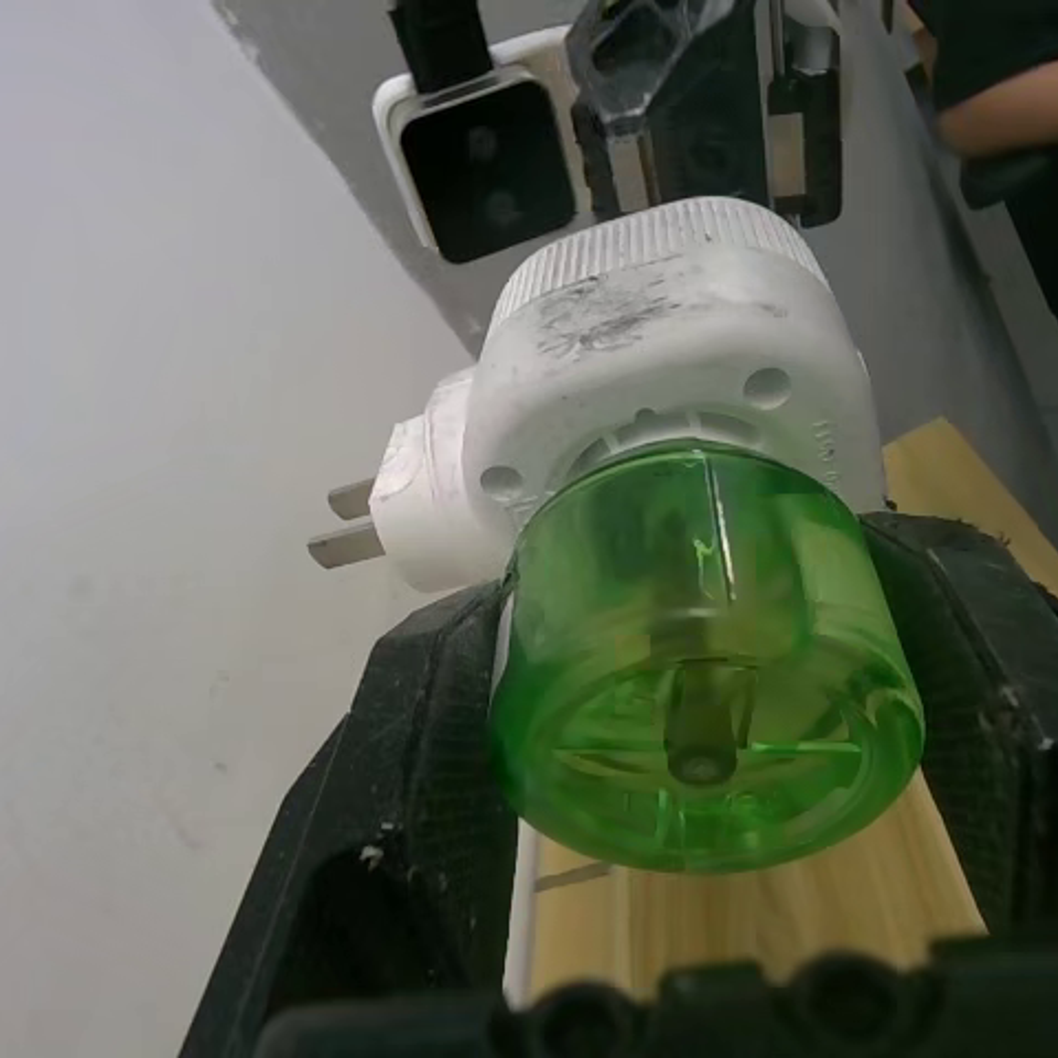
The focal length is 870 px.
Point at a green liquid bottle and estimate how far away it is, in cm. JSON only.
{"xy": [706, 699], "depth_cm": 7.9}
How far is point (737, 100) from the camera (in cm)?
15.9
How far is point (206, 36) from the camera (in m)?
0.66
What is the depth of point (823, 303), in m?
0.10
